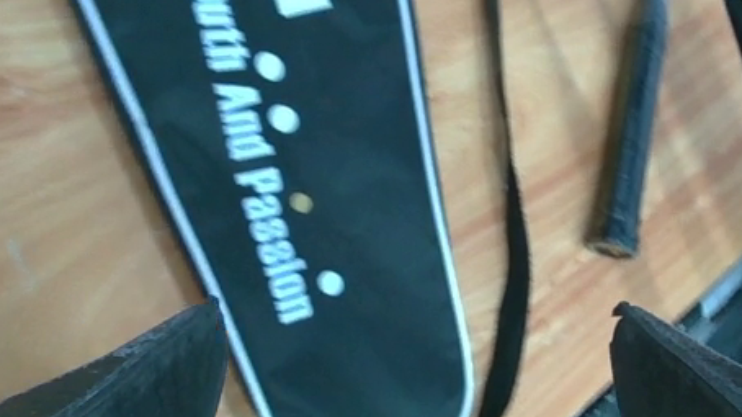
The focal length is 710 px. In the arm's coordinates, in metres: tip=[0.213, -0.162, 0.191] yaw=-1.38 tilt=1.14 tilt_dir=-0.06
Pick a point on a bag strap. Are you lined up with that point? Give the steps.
Bag strap: pixel (510, 339)
Where the gripper would land, going straight down: (210, 337)
Gap right in the image ~ 0.160 m
Gap up in the image ~ 0.004 m
Image right, in the arm's axes = (cos(yaw), sin(yaw)) = (cos(-1.38), sin(-1.38)) = (0.190, -0.982)
Image up, in the arm's axes = (-sin(yaw), cos(yaw)) = (0.982, 0.190)
Move = gap right * image right + gap up * image up = 0.160 * (0.190, -0.982) + 0.004 * (0.982, 0.190) = (0.034, -0.156) m
New position = tip + move = (0.213, -0.162) + (0.034, -0.156) = (0.247, -0.318) m
Distance to move = sqrt(0.034**2 + (-0.156)**2) = 0.160 m
Lined up (within 0.02 m)? 0.160 >= 0.02, so no
